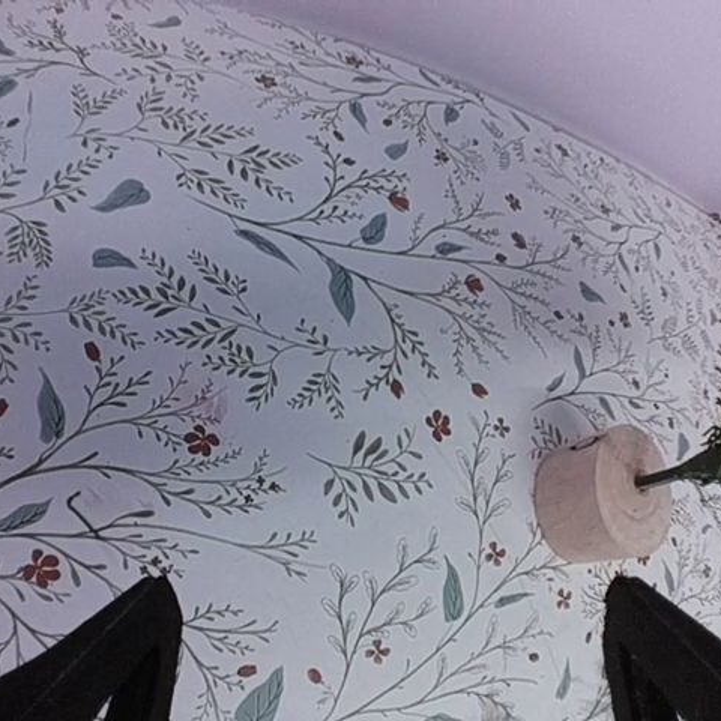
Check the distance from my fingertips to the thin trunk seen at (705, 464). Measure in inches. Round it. 8 in
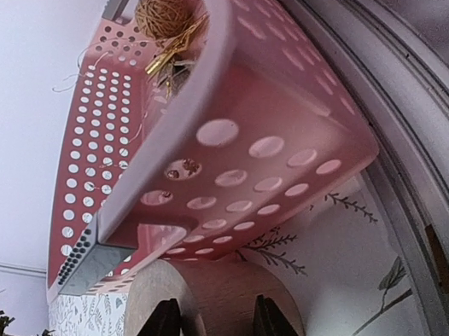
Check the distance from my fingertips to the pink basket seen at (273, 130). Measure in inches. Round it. 3 in
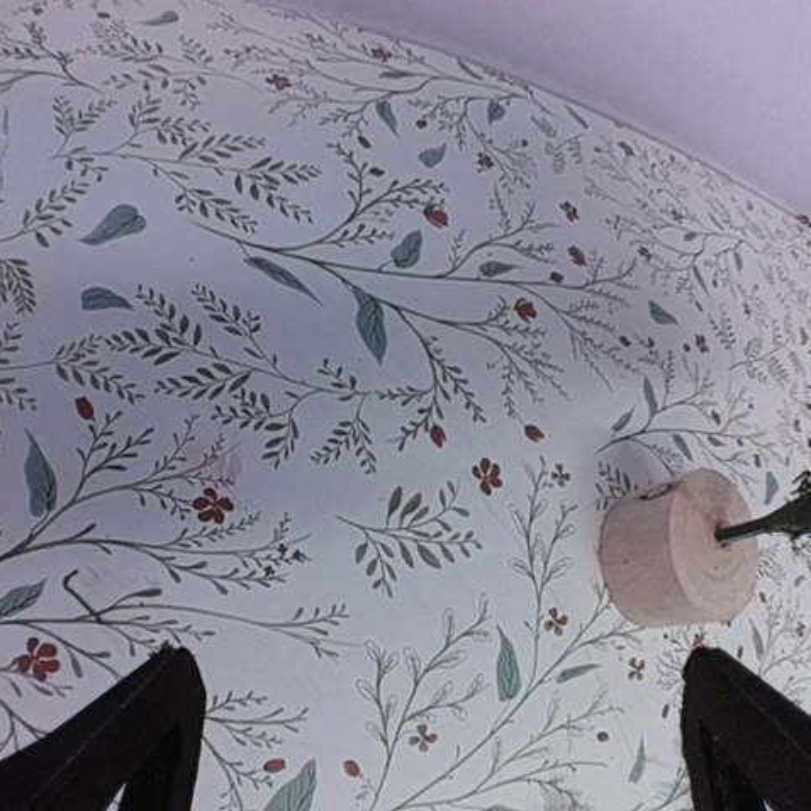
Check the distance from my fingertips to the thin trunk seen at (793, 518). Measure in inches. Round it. 8 in
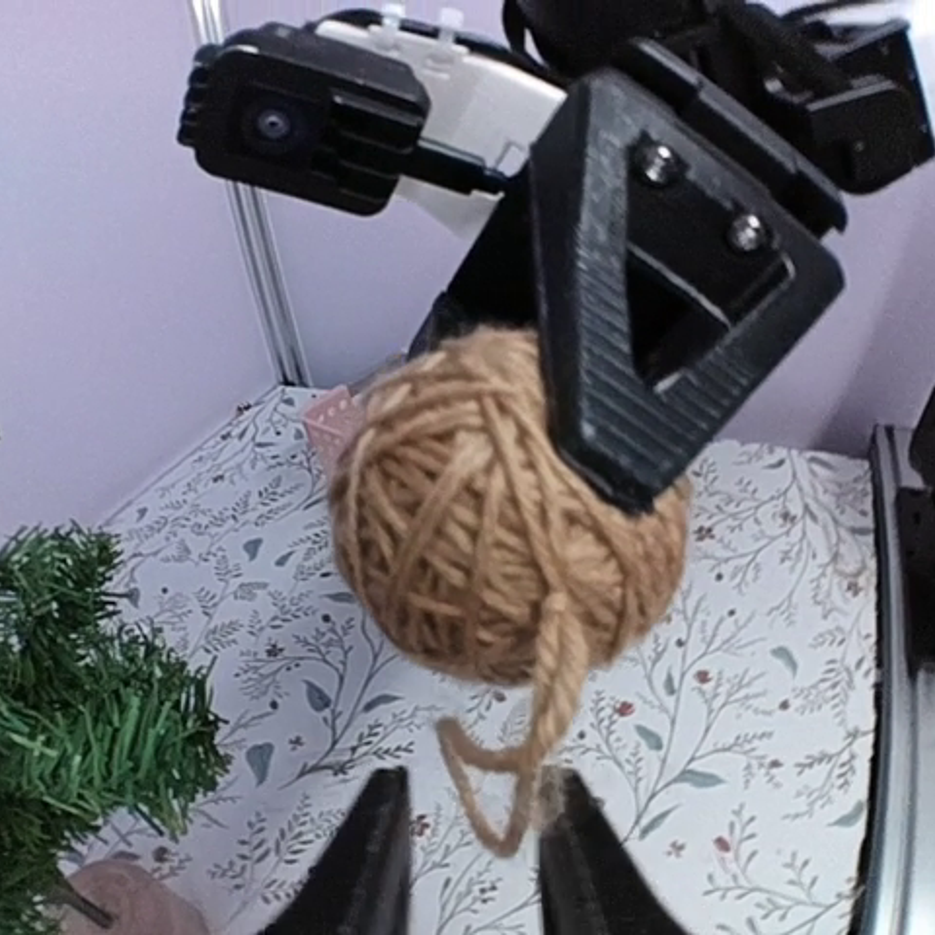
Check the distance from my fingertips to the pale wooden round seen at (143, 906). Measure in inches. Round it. 11 in
